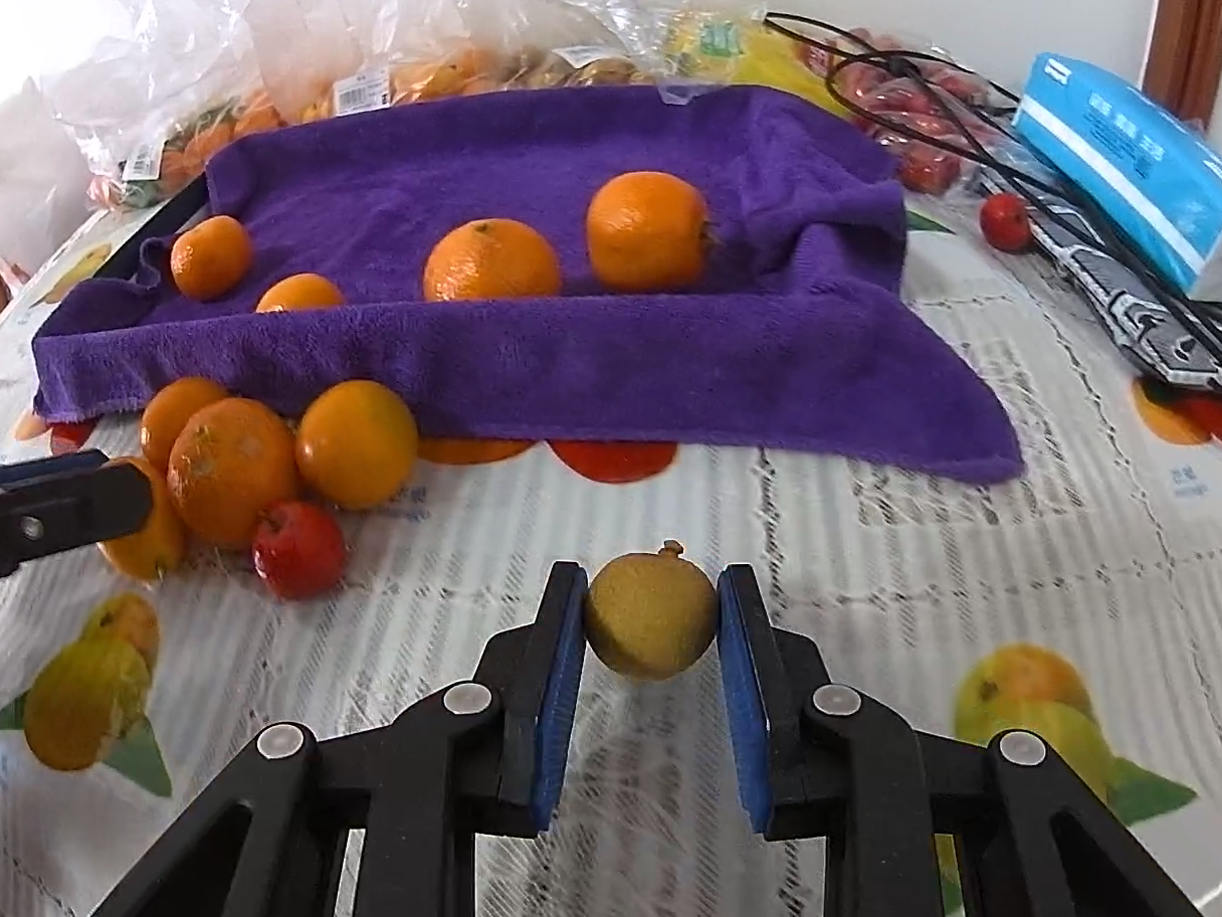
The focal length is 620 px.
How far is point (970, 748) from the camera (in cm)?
6.8
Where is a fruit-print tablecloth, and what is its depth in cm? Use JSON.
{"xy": [993, 546], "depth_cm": 14.2}
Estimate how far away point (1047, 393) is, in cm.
17.8
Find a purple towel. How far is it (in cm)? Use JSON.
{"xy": [541, 355], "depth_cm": 15.7}
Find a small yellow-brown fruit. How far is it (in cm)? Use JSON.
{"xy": [648, 618], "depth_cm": 10.4}
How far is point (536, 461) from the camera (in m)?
0.17
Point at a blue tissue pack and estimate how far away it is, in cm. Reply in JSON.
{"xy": [1154, 184], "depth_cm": 20.0}
